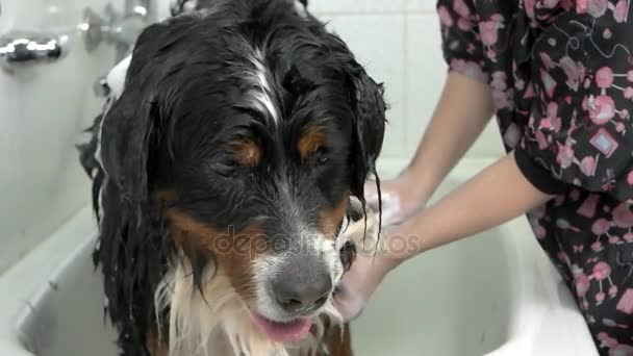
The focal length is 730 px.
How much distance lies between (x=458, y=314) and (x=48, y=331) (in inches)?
31.2

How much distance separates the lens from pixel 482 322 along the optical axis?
1.36 meters

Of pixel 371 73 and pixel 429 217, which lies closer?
pixel 429 217

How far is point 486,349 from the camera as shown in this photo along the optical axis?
4.12 feet

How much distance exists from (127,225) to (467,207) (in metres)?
0.47

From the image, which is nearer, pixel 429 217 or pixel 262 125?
pixel 262 125

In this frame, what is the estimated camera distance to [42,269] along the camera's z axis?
1.17 m

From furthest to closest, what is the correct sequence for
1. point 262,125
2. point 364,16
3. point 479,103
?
point 364,16
point 479,103
point 262,125

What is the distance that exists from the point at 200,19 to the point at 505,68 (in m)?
0.48

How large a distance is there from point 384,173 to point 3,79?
87 centimetres

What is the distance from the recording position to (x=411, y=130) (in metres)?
1.81

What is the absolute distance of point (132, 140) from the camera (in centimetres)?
84

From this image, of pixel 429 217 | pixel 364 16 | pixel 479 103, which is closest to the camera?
pixel 429 217

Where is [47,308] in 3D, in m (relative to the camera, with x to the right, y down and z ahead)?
(-0.40, 0.19, 1.09)

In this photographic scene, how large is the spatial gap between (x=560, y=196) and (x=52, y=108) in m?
0.85

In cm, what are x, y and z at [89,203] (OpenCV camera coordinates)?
(-46, 5, 146)

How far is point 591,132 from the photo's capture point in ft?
2.86

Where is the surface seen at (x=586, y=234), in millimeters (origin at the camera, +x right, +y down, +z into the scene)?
(381, 80, 1030)

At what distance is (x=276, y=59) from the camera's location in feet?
2.95

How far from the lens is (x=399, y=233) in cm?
110

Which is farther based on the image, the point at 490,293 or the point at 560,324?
the point at 490,293

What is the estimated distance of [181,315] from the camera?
1.05m

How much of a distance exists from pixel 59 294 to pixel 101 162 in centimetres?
33
